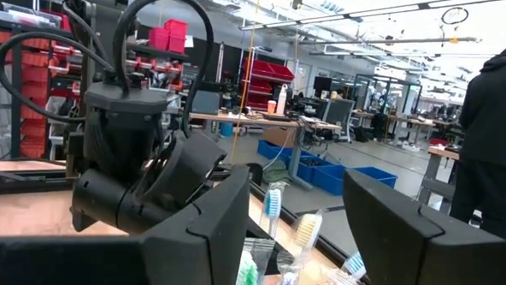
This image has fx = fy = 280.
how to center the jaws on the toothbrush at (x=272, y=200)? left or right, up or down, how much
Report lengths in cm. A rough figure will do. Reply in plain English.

Lining up the fingers on the toothbrush at (x=272, y=200) means moving them 1 centimeter left and 12 centimeters down.

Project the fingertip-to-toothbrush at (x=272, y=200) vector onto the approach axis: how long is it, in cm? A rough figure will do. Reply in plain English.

Along where the gripper points, the separation between its tips and the toothbrush at (x=272, y=200) is 16 centimeters.

